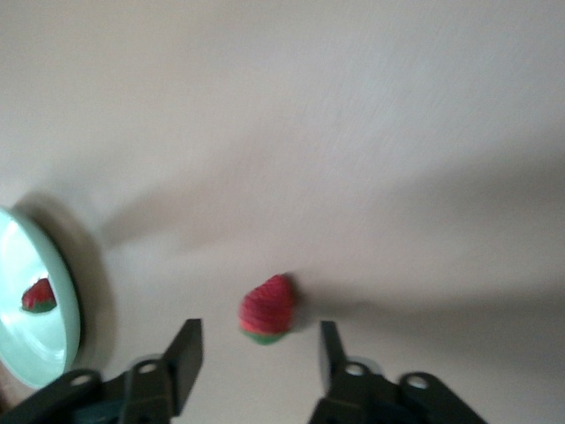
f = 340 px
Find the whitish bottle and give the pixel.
not visible
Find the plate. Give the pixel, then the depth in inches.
(26, 345), 15.0 in
